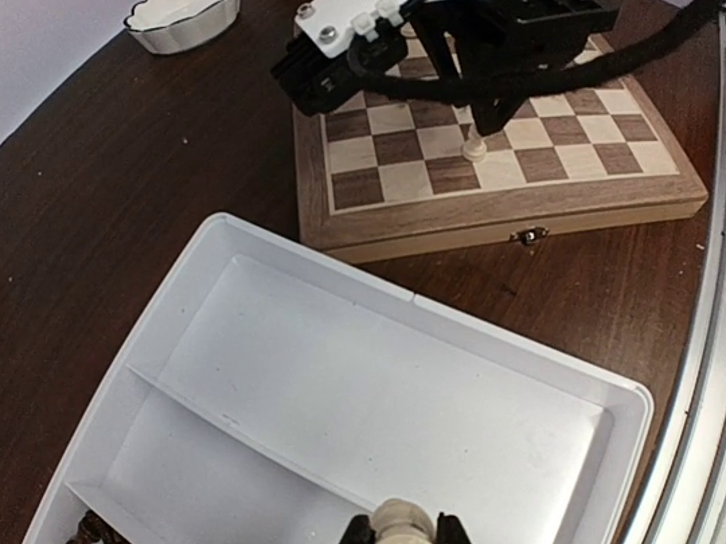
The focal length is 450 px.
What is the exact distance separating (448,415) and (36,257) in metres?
0.356

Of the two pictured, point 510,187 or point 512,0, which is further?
point 510,187

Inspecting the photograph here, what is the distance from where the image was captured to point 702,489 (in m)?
0.187

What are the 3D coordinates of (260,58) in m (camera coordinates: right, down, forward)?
(-0.105, -0.213, 0.411)

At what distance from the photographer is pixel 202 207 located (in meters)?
0.323

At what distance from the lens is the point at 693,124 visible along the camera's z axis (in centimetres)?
32.2

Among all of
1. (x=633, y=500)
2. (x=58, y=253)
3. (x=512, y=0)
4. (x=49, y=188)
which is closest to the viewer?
(x=512, y=0)

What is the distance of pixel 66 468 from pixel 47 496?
23mm

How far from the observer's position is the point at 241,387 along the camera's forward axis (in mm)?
249

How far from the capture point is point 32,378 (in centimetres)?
27.1

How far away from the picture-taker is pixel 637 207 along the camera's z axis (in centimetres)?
26.1

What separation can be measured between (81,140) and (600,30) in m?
0.455

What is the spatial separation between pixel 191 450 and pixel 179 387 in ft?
0.129

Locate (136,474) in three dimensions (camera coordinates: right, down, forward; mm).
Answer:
(-138, 118, 229)

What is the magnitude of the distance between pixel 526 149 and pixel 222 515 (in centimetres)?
29.4

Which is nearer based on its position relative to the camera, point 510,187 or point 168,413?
point 168,413

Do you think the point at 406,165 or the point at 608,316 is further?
the point at 406,165

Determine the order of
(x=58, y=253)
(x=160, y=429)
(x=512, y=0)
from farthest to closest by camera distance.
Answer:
1. (x=58, y=253)
2. (x=160, y=429)
3. (x=512, y=0)

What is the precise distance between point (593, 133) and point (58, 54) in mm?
622

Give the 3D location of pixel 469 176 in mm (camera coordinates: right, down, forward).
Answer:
(67, -61, 278)

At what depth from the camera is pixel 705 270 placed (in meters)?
0.254

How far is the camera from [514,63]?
0.174 meters

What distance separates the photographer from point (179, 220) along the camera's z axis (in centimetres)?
31.9
